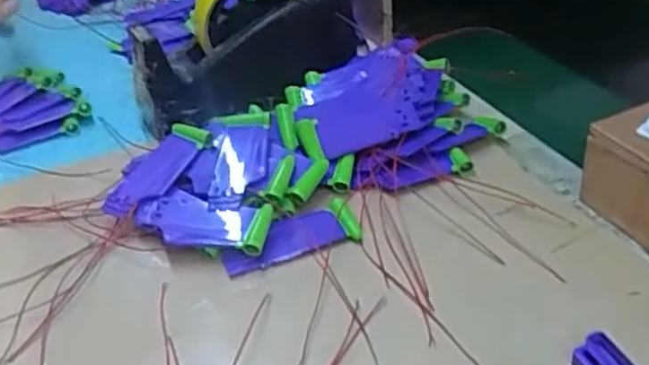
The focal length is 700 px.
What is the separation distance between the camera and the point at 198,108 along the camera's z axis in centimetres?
57.6

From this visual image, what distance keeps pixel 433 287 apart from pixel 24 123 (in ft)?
1.261

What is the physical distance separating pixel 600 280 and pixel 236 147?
25.9cm

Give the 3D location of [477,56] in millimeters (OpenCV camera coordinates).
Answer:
(132, -108, 594)

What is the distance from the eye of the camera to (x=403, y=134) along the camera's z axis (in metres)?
0.514

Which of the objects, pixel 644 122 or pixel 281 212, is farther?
pixel 281 212

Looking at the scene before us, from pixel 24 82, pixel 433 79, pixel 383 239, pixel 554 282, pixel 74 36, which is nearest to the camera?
pixel 554 282

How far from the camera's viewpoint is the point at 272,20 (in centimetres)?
56.8

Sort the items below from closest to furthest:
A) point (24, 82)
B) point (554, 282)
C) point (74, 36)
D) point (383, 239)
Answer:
point (554, 282) < point (383, 239) < point (24, 82) < point (74, 36)

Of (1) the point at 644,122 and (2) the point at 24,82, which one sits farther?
(2) the point at 24,82

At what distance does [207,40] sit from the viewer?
57.5 cm

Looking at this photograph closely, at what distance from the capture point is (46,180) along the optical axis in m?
0.544

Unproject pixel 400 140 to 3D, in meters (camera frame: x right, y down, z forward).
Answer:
(0.056, -0.031, 0.511)

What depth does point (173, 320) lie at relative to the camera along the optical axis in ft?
1.365

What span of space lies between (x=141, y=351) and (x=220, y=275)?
68 millimetres

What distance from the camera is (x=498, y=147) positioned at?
52.5cm

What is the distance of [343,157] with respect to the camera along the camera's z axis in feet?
1.641

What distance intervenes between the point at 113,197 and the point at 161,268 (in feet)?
0.231

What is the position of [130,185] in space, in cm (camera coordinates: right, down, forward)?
(-13.6, 0.1, 49.3)

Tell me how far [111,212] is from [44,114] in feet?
0.578

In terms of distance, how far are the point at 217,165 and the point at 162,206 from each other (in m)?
0.047

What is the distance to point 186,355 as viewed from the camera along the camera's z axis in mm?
393

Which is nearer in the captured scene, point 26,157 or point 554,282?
point 554,282
